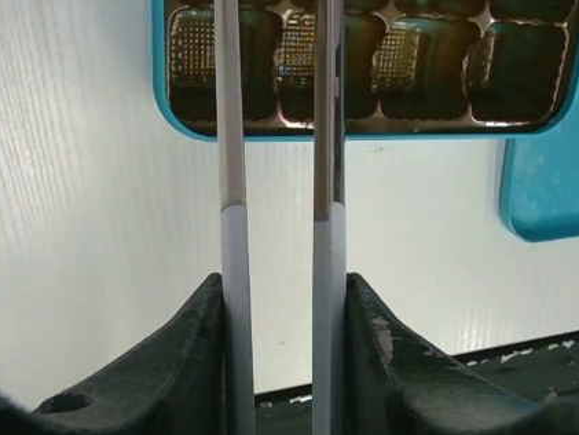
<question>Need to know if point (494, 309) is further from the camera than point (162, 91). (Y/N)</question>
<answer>Y</answer>
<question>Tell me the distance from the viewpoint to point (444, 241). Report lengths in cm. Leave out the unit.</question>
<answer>34.3</answer>
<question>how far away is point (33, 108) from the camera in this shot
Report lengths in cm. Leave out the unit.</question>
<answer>25.7</answer>
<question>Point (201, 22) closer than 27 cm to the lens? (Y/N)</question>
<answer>Y</answer>
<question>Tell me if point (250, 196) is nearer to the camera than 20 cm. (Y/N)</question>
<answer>N</answer>
